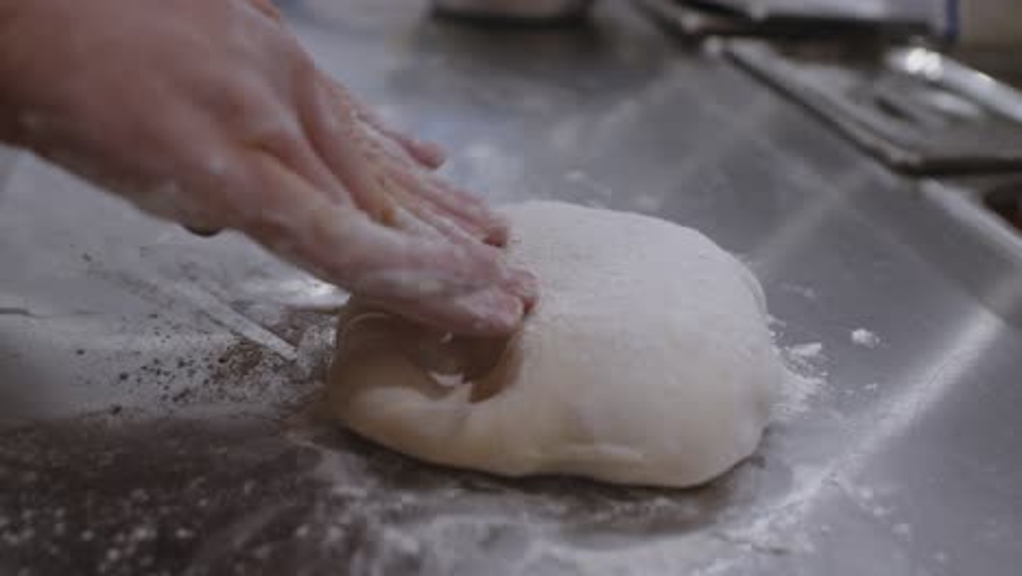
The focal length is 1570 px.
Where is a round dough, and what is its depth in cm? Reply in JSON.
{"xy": [581, 361], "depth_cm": 62.7}
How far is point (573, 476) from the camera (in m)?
0.64
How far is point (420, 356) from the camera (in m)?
0.66
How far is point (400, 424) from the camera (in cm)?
63.2
